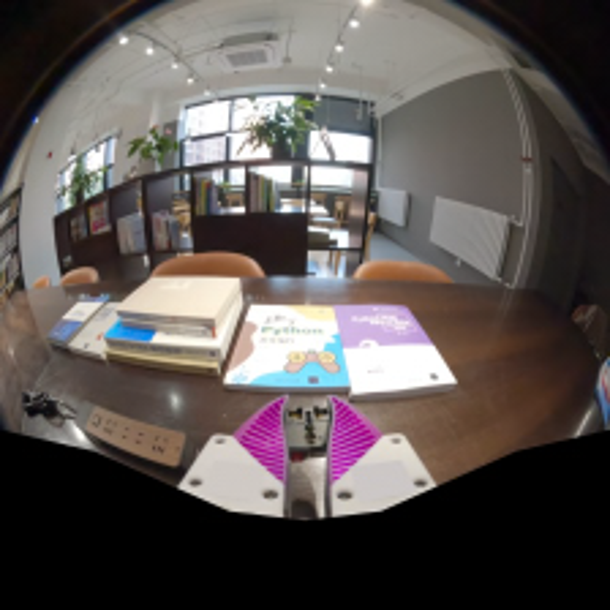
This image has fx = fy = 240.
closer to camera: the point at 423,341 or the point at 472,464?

the point at 472,464

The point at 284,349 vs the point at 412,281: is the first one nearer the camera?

yes

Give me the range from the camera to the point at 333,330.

47.9 cm

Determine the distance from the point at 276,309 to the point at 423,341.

33.5 cm

